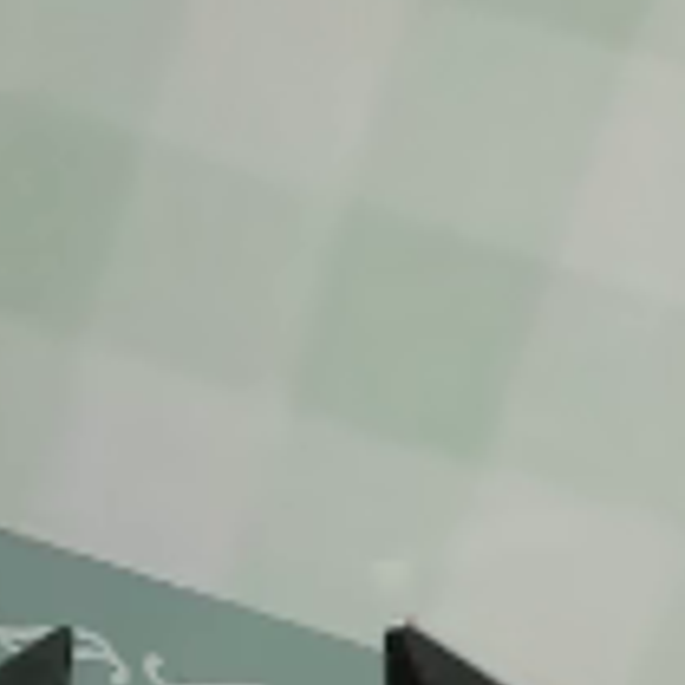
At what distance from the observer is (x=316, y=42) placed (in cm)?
27.1

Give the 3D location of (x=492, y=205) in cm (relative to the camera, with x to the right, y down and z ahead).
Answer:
(2.7, -2.5, 27.4)

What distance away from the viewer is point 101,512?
0.925 feet

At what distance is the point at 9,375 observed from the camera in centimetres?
27.9

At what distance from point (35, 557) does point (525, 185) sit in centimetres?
11.5

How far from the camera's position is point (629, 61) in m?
0.272

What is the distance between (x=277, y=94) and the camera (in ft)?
0.895

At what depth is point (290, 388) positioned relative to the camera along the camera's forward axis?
278mm

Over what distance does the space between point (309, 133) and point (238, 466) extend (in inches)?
2.49

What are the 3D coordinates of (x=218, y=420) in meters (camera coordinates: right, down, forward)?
(-0.023, 0.015, 0.279)

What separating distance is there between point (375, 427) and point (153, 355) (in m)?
0.043

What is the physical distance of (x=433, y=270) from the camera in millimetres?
276

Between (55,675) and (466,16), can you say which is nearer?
(55,675)

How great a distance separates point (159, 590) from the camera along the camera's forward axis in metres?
0.283

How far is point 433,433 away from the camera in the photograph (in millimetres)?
279

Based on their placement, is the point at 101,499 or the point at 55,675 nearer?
the point at 55,675

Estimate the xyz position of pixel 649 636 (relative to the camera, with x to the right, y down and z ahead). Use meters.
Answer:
(0.057, 0.055, 0.282)

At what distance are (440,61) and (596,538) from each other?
0.301 feet

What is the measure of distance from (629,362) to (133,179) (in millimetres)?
97

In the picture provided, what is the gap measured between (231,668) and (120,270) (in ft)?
0.259
